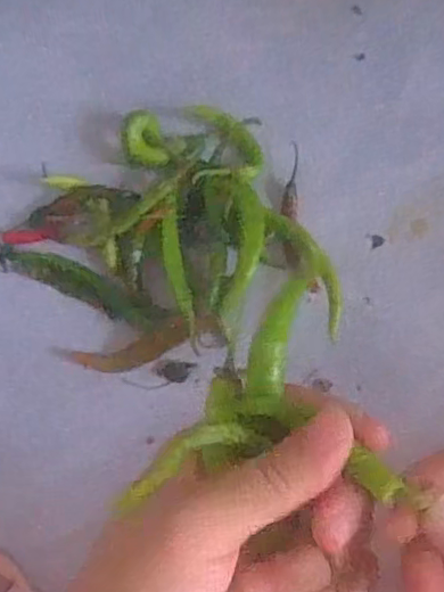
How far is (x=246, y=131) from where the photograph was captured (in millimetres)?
505

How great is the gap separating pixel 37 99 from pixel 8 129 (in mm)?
30

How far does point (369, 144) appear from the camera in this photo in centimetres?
49.5

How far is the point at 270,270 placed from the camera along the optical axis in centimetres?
49.1

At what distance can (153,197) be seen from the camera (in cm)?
49.9

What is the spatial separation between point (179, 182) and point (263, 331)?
295mm

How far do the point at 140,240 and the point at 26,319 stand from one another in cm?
10.7

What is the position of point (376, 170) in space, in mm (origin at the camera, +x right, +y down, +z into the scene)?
(108, -88, 494)

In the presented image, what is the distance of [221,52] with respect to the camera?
521mm

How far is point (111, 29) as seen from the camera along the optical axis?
54.0 cm

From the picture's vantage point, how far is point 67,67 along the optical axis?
0.541 meters

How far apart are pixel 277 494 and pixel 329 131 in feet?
1.172

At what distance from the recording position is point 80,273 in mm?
516

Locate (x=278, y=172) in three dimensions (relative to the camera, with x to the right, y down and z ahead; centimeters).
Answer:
(4.0, -8.6, 50.1)

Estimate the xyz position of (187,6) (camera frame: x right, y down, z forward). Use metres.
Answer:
(-0.024, -0.207, 0.528)

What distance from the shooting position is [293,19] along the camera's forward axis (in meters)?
0.503

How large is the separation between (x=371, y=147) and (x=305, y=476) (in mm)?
350

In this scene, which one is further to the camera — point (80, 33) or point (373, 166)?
point (80, 33)

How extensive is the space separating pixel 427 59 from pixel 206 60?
15.6cm
